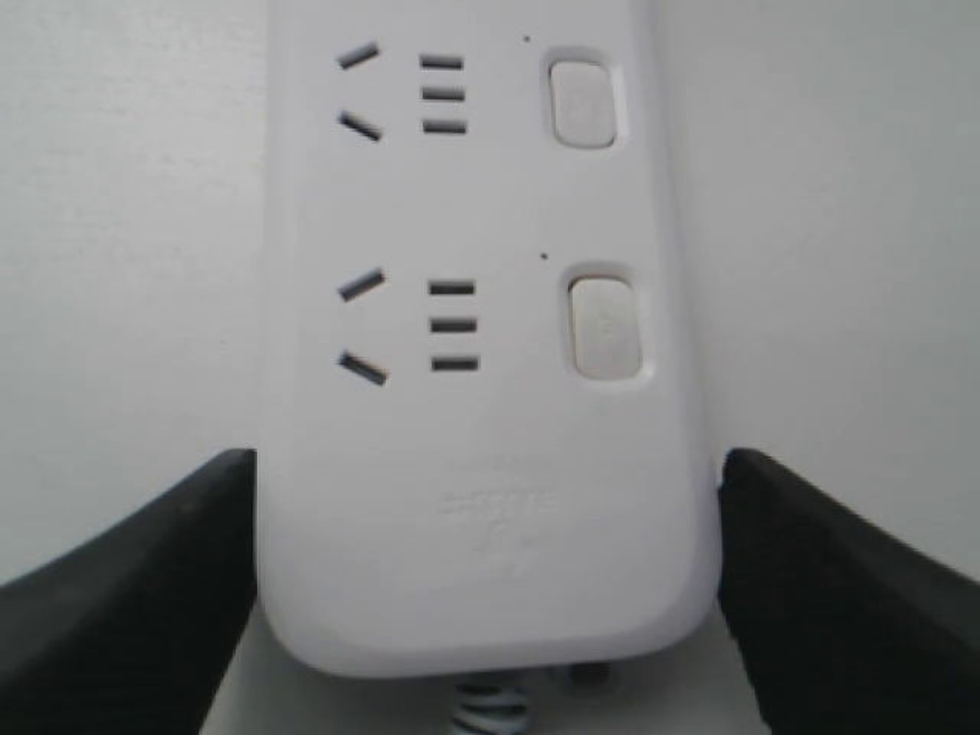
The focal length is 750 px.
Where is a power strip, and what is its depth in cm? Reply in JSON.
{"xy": [487, 478], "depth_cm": 11.4}
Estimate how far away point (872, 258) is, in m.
0.168
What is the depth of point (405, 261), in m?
0.123
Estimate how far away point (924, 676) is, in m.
0.071
